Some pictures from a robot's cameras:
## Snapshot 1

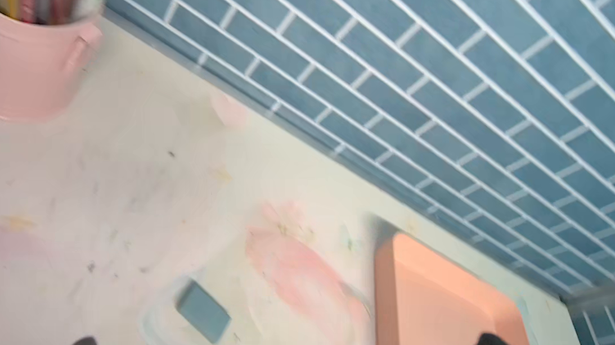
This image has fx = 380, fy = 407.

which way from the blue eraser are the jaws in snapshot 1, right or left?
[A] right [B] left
[A]
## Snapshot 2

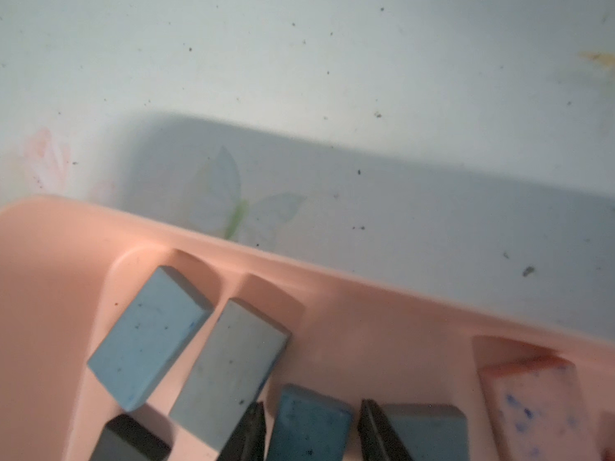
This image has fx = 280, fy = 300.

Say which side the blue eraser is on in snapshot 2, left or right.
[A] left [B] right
[A]
